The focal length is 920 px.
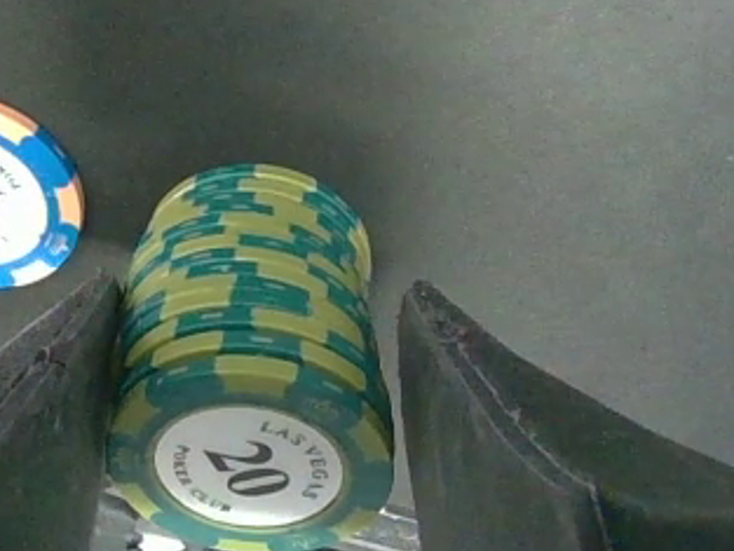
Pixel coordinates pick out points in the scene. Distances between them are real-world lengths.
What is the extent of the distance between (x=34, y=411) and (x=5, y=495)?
0.037 feet

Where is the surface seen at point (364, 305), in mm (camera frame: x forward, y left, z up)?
(143, 1, -4)

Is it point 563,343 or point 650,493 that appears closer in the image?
point 650,493

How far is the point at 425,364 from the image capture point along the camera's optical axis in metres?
0.127

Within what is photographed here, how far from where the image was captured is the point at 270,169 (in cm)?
14.9

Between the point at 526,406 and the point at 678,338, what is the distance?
0.088 metres

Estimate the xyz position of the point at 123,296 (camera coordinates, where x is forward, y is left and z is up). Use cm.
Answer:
(14.4, 3.9, -0.3)

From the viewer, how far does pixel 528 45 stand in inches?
5.36

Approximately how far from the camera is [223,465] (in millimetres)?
127

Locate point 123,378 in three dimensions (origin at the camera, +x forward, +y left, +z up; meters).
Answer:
(0.125, 0.033, -0.014)

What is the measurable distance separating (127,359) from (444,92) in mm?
62

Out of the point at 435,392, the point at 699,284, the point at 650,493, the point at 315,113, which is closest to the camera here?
the point at 650,493

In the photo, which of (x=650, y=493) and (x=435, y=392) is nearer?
(x=650, y=493)

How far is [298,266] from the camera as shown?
133 mm

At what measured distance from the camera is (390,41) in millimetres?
135

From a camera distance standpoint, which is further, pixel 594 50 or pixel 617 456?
pixel 594 50

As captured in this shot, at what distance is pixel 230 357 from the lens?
4.65 inches

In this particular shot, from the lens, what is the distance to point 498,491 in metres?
0.091

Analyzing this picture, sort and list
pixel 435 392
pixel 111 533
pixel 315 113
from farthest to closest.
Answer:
pixel 111 533 > pixel 315 113 > pixel 435 392

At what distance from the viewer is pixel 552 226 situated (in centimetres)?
15.8

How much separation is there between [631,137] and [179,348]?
0.078 meters

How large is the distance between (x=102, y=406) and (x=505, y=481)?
6.6 cm

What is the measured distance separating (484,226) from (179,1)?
0.207ft
